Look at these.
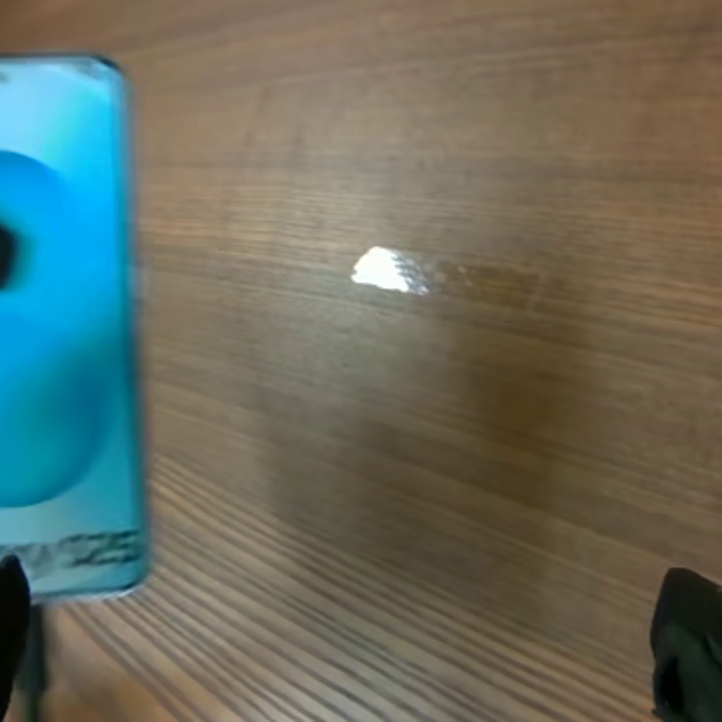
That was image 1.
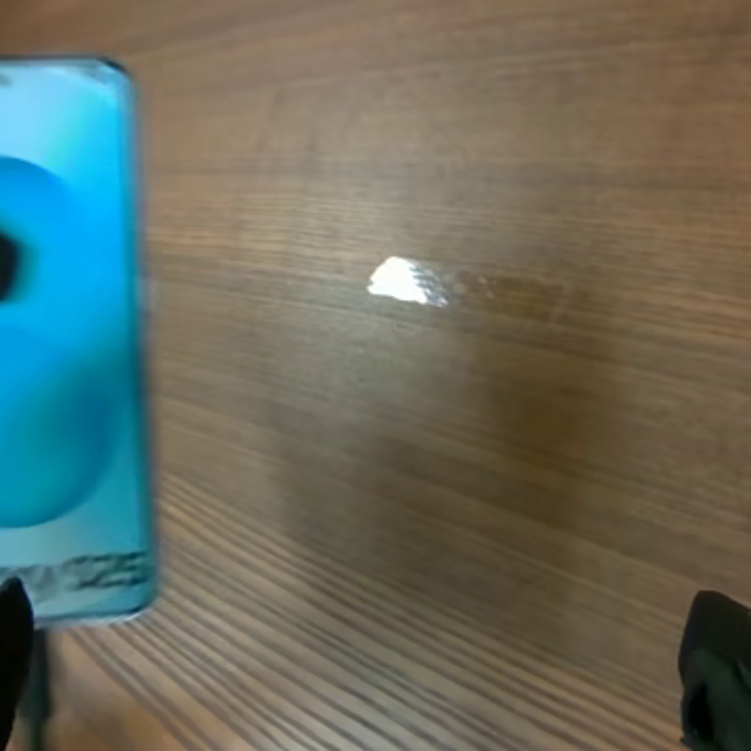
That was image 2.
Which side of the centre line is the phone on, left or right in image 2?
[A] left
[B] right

A

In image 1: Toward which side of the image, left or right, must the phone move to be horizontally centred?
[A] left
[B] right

B

